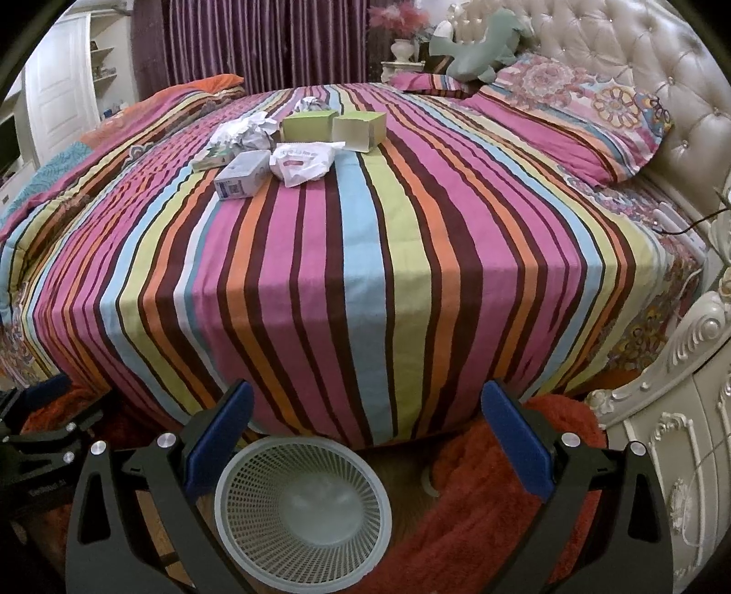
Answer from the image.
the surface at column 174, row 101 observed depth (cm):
63.5
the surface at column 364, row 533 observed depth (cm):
34.3
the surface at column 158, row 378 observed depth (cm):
24.5
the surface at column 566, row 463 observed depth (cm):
5.4
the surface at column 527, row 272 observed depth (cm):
22.3
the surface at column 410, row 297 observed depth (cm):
21.8
